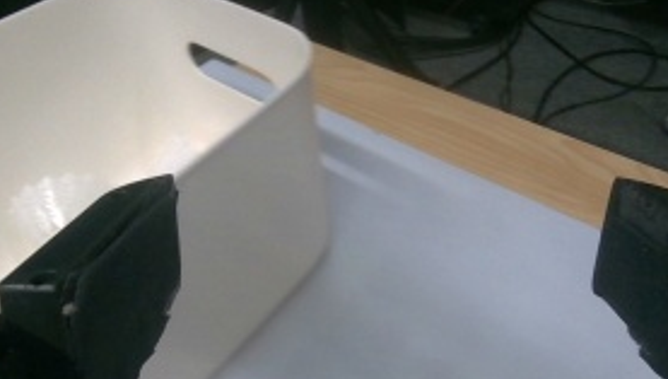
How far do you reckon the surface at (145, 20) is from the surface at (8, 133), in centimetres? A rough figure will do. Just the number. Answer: 11
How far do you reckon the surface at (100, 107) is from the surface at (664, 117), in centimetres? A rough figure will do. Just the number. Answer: 138
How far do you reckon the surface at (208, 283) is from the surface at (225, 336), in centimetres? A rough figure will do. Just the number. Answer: 5
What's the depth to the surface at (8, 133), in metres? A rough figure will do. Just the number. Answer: 0.31
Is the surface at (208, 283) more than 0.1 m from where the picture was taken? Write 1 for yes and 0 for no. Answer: 1
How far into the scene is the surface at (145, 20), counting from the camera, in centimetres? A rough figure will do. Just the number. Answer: 33
